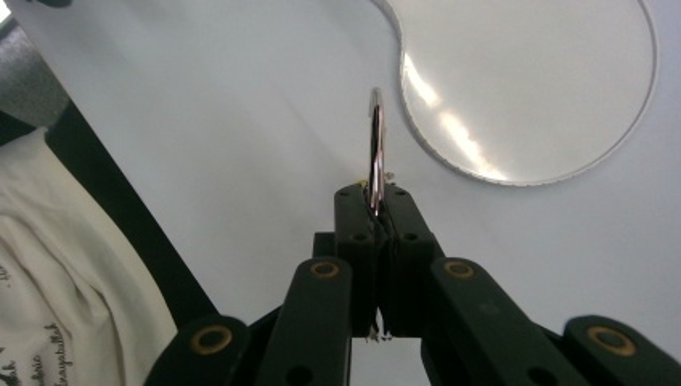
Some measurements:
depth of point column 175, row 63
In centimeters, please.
29.1
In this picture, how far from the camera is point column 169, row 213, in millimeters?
296
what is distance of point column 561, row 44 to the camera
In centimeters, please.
24.1
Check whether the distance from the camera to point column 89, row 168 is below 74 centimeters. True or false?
True.
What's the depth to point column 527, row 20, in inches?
9.6
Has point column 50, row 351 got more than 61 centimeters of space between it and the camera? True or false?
False.
